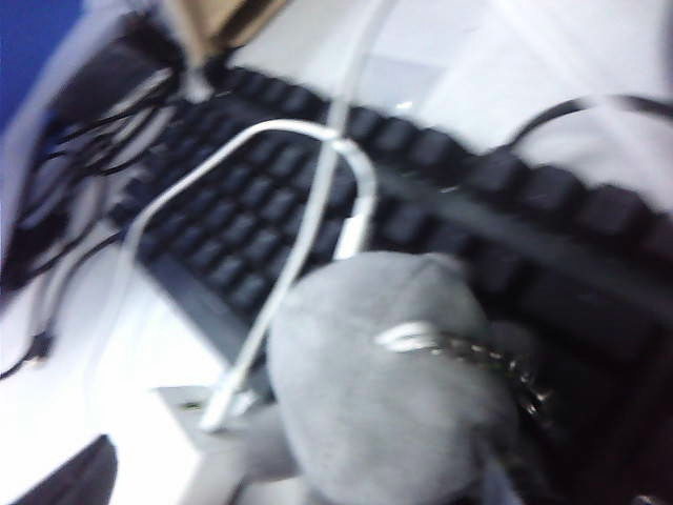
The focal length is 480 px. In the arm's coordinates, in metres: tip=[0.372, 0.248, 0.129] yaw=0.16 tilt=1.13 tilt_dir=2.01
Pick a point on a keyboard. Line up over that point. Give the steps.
Keyboard: pixel (569, 260)
Spot straight below the gripper: (341, 447)
Gap right in the picture ≈ 0.052 m
Gap up in the picture ≈ 0.054 m
Picture right, in the arm's axes = (cos(yaw), sin(yaw)) = (cos(0.16), sin(0.16)) = (0.987, 0.159)
Picture up, in the arm's axes = (-sin(yaw), cos(yaw)) = (-0.159, 0.987)
Move = gap right × picture right + gap up × picture up = 0.052 × (0.987, 0.159) + 0.054 × (-0.159, 0.987) = (0.043, 0.062) m
New position = tip + move = (0.372, 0.248) + (0.043, 0.062) = (0.415, 0.310) m
Distance to move = √(0.043² + 0.062²) = 0.075 m
Already lined up (within 0.02 m)? 0.075 ≥ 0.02, so no
